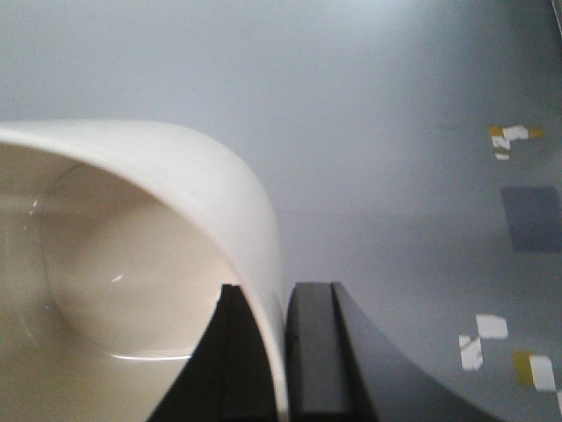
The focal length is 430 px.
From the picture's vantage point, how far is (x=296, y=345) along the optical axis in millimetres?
90

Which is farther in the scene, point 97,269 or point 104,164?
point 97,269

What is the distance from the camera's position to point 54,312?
16.9 centimetres

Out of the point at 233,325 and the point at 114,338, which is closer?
the point at 233,325

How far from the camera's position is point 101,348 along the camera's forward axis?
16.7 cm

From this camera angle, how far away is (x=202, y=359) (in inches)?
3.22

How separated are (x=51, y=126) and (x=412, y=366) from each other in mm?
95

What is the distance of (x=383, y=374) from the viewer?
75 millimetres

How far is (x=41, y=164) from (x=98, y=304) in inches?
2.24

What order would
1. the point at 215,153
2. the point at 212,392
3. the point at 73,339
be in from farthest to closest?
1. the point at 73,339
2. the point at 215,153
3. the point at 212,392

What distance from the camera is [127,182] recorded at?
158 millimetres

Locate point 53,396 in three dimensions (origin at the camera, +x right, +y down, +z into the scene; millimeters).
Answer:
(-77, 68, 149)

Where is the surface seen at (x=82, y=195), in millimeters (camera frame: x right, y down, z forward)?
(-73, 0, 161)

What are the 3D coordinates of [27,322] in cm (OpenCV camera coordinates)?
(-9.5, 4.7, 16.5)

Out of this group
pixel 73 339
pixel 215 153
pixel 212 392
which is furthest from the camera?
pixel 73 339

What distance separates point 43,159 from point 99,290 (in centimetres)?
5.4

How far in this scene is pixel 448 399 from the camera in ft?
0.221

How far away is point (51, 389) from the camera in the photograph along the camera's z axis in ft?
0.494

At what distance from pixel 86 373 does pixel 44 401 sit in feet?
0.053

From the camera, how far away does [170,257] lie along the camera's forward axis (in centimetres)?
16.5

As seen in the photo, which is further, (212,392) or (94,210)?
(94,210)

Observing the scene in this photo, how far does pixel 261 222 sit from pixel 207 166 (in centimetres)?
2.4

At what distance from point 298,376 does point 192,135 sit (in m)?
0.092
